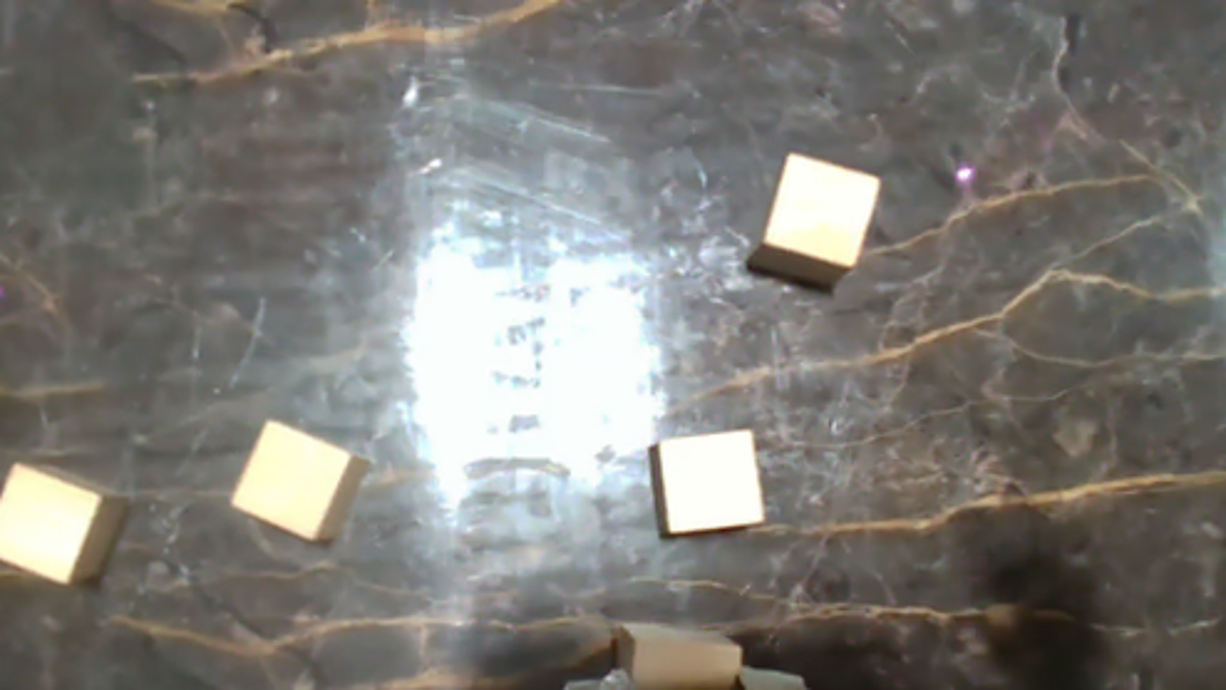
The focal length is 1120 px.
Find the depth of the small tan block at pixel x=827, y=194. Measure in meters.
About 0.234 m from the camera.

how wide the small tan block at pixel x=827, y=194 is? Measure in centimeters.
Just about 2.0 cm.

